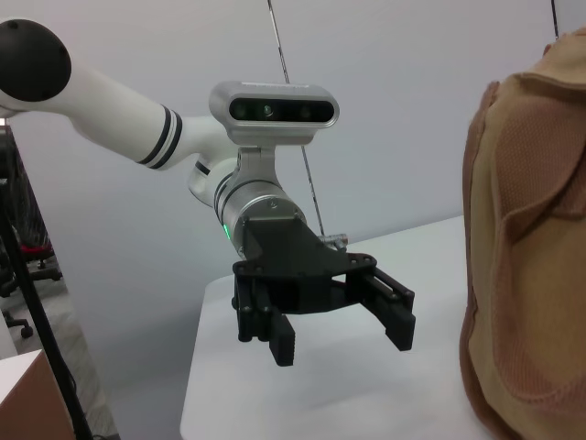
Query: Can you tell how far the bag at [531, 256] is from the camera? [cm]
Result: approx. 31.5 centimetres
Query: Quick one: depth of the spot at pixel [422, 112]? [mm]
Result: approx. 814 millimetres
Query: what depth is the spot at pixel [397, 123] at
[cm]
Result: approx. 81.4 centimetres
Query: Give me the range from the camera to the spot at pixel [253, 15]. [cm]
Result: approx. 75.8 centimetres
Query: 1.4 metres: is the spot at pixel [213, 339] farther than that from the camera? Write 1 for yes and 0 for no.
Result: 0
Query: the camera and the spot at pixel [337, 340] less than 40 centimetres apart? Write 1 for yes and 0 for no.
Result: 0
